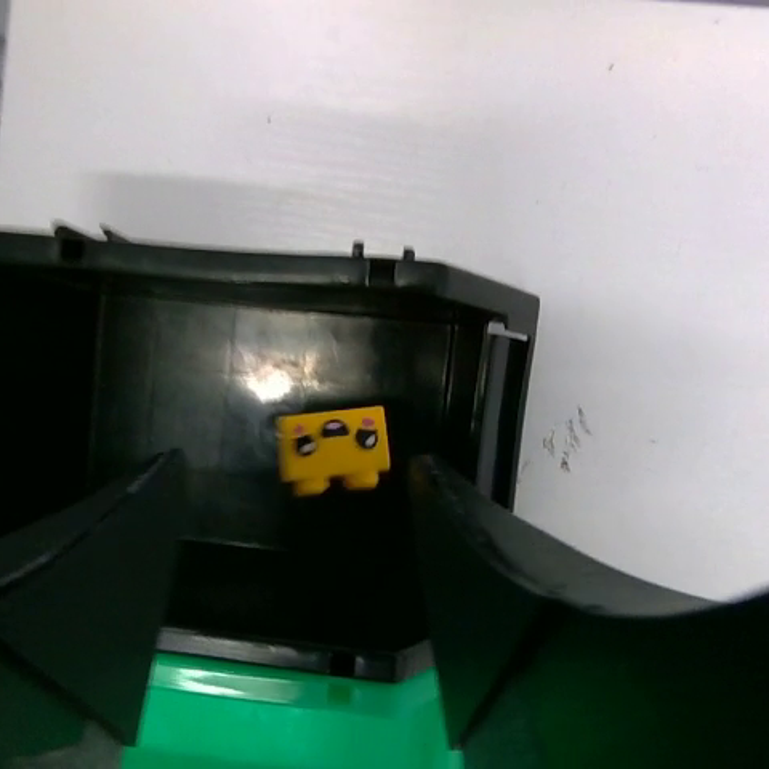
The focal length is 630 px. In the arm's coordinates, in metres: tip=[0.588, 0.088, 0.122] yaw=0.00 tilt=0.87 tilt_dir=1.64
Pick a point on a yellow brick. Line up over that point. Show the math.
Yellow brick: pixel (332, 449)
Spot straight below the gripper: (324, 434)
Error right in the picture ~ 0.003 m
Error up in the picture ~ -0.006 m
Picture right, in the arm's axes = (cos(yaw), sin(yaw)) = (cos(0.00), sin(0.00)) = (1.000, 0.000)
Picture up, in the arm's axes = (-sin(yaw), cos(yaw)) = (0.000, 1.000)
Move = error right * picture right + error up * picture up = 0.003 * (1.000, 0.000) + (-0.006) * (0.000, 1.000) = (0.003, -0.006) m
Target = tip + move = (0.588, 0.088) + (0.003, -0.006) = (0.591, 0.082) m
Distance to move = sqrt(0.003**2 + (-0.006)**2) = 0.007 m
Already lined up (within 0.02 m)? 0.007 < 0.02, so yes
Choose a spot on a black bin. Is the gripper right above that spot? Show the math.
Black bin: pixel (244, 265)
Spot straight below the gripper: (324, 434)
Error right in the picture ~ -0.018 m
Error up in the picture ~ 0.052 m
Picture right, in the arm's axes = (cos(yaw), sin(yaw)) = (cos(0.00), sin(0.00)) = (1.000, 0.000)
Picture up, in the arm's axes = (-sin(yaw), cos(yaw)) = (0.000, 1.000)
Move = error right * picture right + error up * picture up = -0.018 * (1.000, 0.000) + 0.052 * (0.000, 1.000) = (-0.018, 0.052) m
Target = tip + move = (0.588, 0.088) + (-0.018, 0.052) = (0.570, 0.140) m
Distance to move = sqrt((-0.018)**2 + 0.052**2) = 0.055 m
Lined up (within 0.02 m)? 0.055 >= 0.02, so no
